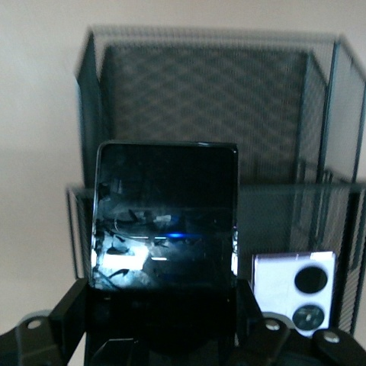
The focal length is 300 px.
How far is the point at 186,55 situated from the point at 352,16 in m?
0.206

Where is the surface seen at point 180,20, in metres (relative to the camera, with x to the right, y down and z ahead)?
(-0.002, -0.187, 0.338)

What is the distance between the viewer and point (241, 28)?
1.133 ft

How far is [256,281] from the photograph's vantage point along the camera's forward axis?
26.8 cm

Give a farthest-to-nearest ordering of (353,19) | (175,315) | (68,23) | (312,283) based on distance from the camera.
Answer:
1. (353,19)
2. (68,23)
3. (312,283)
4. (175,315)

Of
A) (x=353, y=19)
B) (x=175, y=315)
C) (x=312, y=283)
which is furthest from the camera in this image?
(x=353, y=19)

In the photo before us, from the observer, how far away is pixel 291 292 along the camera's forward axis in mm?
270

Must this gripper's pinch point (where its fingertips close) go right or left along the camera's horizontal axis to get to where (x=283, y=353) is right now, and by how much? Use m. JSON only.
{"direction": "right", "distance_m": 0.043}

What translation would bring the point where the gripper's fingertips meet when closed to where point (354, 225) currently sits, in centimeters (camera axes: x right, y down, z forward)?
(16.8, -2.1, 10.5)

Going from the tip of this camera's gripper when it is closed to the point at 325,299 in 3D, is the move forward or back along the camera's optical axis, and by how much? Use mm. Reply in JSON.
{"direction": "forward", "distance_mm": 111}

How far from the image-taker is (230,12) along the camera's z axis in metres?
0.340

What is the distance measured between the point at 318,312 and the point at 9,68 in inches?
16.50

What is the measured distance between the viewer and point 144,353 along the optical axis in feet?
0.463

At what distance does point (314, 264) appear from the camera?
0.268 metres

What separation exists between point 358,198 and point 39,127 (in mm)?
352

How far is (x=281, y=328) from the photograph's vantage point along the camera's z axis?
106 mm

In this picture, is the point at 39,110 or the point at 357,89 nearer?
the point at 39,110

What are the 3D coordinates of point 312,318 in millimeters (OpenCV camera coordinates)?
(122, 129, 276)

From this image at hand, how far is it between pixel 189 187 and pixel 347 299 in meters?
0.231

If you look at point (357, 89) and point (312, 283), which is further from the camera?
point (357, 89)

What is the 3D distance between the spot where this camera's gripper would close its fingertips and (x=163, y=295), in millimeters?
20

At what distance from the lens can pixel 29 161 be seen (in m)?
0.364

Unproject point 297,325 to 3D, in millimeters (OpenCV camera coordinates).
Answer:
(109, 135, 276)

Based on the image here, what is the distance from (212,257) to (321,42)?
33.3cm

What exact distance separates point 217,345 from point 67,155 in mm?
298

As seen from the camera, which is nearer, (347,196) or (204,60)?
(347,196)

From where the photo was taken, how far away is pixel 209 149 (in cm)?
14.9
